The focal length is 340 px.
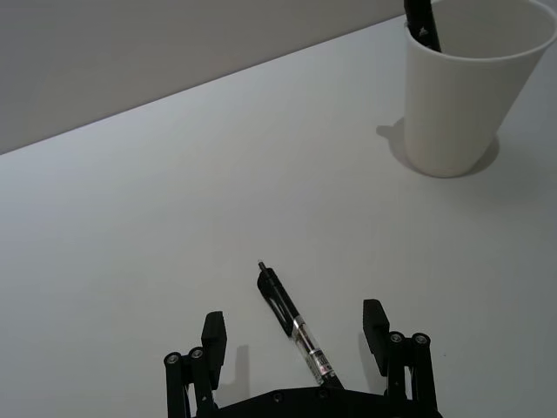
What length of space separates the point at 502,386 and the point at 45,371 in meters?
0.302

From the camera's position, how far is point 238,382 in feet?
0.731

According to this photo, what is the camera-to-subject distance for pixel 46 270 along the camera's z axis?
0.285 metres

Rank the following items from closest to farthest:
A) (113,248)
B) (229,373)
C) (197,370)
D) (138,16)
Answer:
(197,370), (229,373), (113,248), (138,16)

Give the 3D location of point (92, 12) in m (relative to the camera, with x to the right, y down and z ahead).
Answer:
(-0.190, -0.203, 0.347)

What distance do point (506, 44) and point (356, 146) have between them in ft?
0.454

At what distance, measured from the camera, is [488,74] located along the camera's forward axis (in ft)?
0.678

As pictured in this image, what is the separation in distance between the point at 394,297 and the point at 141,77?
1.208ft

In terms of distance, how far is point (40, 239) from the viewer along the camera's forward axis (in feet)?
1.005

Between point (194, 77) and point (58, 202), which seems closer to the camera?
point (58, 202)

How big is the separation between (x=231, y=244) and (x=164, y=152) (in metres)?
0.138

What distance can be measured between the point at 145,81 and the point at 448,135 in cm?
34.2

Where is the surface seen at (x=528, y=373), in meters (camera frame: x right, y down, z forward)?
(0.156, 0.101, 0.211)

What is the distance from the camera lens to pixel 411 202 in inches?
11.39

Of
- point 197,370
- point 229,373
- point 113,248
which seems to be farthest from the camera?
point 113,248

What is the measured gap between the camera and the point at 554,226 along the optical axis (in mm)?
264

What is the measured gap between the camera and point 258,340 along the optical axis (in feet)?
0.777

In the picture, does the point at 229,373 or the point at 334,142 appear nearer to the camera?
the point at 229,373

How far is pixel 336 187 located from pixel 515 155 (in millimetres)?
167

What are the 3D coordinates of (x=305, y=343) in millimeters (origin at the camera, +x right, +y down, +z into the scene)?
(19, 88, 226)

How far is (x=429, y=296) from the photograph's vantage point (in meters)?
0.243

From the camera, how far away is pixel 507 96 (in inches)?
8.79

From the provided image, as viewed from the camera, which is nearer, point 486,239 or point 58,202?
point 486,239
